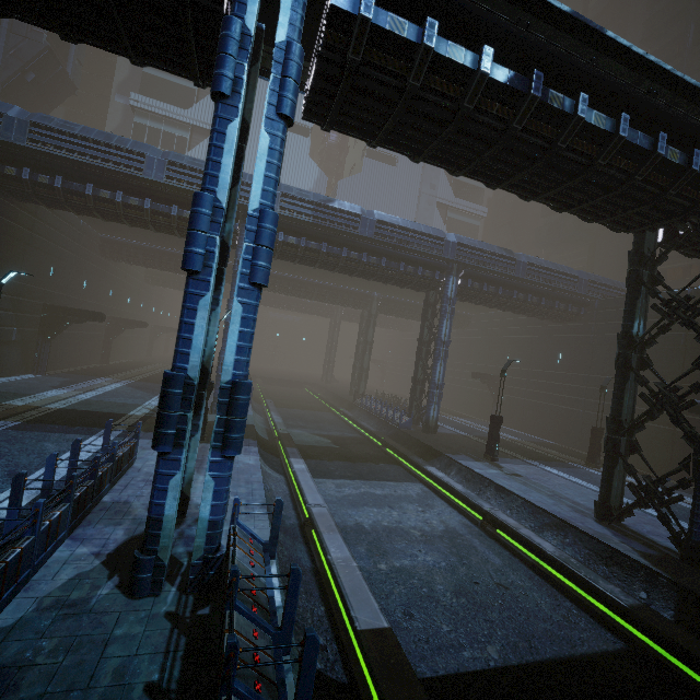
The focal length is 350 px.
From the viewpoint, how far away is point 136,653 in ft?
15.5

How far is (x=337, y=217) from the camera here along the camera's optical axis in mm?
21594

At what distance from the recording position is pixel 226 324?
66.2ft

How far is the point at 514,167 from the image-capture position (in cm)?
953

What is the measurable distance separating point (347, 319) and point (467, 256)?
31.4 m

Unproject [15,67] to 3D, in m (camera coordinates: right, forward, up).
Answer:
(-31.68, 33.19, 26.81)

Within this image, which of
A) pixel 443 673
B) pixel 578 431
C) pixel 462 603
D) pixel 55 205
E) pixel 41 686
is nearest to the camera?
pixel 41 686

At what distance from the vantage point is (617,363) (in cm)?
1241

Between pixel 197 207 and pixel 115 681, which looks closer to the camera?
pixel 115 681

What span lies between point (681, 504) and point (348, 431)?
730 inches

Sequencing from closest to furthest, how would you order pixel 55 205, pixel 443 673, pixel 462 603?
pixel 443 673, pixel 462 603, pixel 55 205

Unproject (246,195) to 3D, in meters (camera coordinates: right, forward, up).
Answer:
(-5.84, 19.77, 8.74)

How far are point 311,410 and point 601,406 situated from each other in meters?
23.5

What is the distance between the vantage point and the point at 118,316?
3912cm

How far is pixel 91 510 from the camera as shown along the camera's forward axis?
802 centimetres

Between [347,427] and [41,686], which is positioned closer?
[41,686]

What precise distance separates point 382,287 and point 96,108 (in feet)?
172

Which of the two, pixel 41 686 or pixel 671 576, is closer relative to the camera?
pixel 41 686

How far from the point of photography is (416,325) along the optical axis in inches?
2205

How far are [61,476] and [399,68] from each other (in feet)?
42.7

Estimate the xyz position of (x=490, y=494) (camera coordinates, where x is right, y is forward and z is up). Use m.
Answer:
(6.02, 15.00, -6.21)

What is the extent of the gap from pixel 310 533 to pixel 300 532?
1.42 ft

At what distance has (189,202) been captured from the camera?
19250 mm
